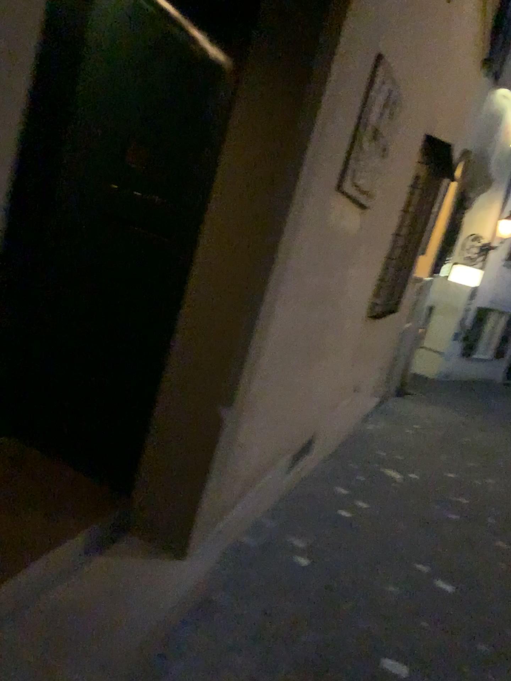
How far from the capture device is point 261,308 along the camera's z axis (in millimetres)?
2260

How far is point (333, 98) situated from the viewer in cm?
218

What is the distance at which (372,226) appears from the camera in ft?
13.3

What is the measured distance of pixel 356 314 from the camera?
4.57 meters

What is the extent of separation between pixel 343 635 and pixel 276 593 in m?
0.34

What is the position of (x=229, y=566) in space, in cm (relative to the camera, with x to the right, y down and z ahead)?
(-12, 109, 266)

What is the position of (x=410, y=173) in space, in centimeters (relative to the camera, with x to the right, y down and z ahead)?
(130, -134, 476)

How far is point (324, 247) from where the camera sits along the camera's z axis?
114 inches

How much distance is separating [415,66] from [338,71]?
178 cm

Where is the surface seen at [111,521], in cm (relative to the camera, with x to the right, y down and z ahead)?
(-58, 76, 229)

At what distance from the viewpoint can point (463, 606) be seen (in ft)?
10.6

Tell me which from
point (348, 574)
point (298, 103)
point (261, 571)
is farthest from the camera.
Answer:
point (348, 574)

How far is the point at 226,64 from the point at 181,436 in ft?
4.47

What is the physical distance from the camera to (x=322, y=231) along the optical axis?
8.98ft

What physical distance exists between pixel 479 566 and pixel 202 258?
10.6 feet

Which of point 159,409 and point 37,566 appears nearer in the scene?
point 37,566

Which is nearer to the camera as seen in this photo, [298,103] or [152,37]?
[298,103]

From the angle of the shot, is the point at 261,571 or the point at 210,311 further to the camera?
the point at 261,571

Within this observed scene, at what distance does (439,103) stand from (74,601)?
4.32 metres

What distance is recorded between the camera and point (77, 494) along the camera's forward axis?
223cm

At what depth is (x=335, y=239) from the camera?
3.05 m

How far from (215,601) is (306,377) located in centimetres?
167

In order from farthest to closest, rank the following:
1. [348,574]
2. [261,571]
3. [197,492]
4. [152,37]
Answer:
[348,574] → [261,571] → [197,492] → [152,37]
